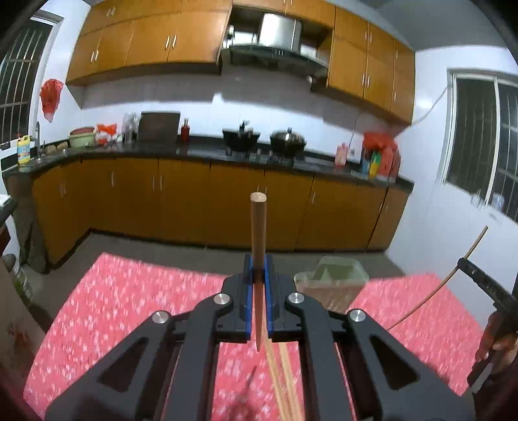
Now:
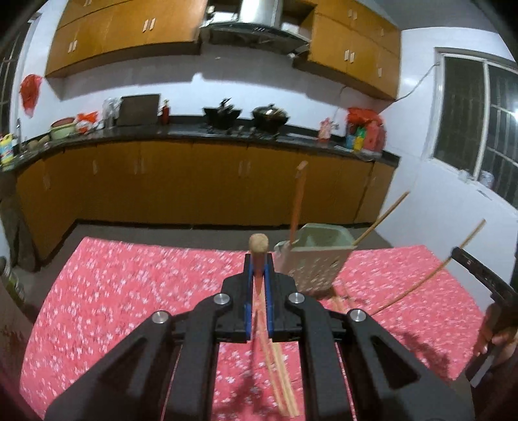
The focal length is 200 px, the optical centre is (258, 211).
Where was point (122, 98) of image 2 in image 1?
[142, 113]
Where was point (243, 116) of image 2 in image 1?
[262, 139]
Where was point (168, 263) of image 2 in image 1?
[187, 287]
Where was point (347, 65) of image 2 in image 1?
[363, 90]
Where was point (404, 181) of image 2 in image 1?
[417, 207]
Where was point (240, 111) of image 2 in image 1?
[258, 135]
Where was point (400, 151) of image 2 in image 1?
[414, 176]
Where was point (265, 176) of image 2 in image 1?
[281, 201]
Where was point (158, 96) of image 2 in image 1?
[178, 114]
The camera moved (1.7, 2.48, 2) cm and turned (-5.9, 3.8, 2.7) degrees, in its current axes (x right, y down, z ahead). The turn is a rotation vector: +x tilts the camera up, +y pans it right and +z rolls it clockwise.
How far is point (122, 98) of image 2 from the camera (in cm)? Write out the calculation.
Same point in image 1: (142, 113)
Lens distortion: too large to triangulate
Estimated depth ~ 132.2 cm
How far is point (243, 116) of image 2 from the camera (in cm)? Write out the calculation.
Same point in image 1: (262, 139)
Lens distortion: too large to triangulate
Estimated depth ~ 174.0 cm
